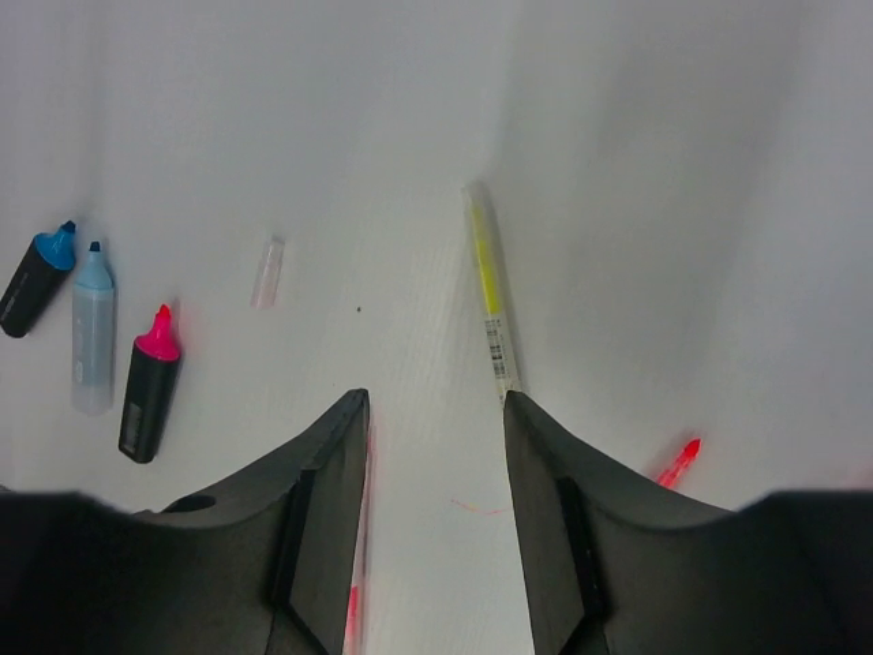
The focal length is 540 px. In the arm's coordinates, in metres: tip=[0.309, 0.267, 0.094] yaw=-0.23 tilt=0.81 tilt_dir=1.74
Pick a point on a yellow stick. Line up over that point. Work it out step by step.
Yellow stick: at (487, 292)
Where the gripper would land: (509, 356)
Error right in the picture ≈ -0.009 m
Error up in the picture ≈ 0.027 m
Picture right, in the arm's axes = (cos(yaw), sin(yaw)) = (cos(-0.23), sin(-0.23)) = (0.974, -0.228)
Picture up, in the arm's axes = (-sin(yaw), cos(yaw)) = (0.228, 0.974)
Move = error right × picture right + error up × picture up = -0.009 × (0.974, -0.228) + 0.027 × (0.228, 0.974) = (-0.003, 0.028) m
Goal = tip + move = (0.309, 0.267) + (-0.003, 0.028) = (0.306, 0.295) m
Length of the move = √((-0.003)² + 0.028²) = 0.028 m
Already lined up (within 0.02 m)? 0.028 ≥ 0.02, so no
